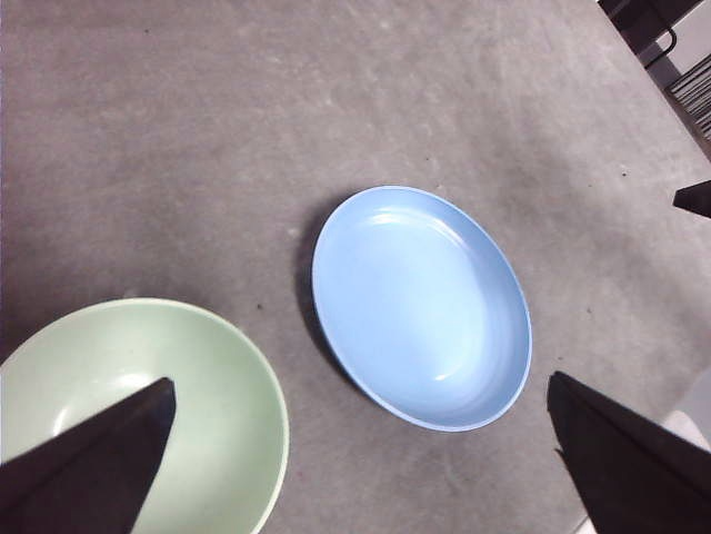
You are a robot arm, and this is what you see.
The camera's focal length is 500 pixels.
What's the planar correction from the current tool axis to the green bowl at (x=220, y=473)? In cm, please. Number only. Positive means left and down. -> [8.0, 13.2]
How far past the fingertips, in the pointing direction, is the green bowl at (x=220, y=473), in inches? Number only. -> 4.6
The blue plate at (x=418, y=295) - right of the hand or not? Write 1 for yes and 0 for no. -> 1
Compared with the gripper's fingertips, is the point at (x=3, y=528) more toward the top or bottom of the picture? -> bottom
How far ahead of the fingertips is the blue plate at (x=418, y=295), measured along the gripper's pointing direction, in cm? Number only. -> 27.0
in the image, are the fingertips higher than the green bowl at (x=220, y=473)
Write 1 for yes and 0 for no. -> 1
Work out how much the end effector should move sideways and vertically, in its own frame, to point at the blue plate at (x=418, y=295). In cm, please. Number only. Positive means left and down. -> [-4.3, 9.3]
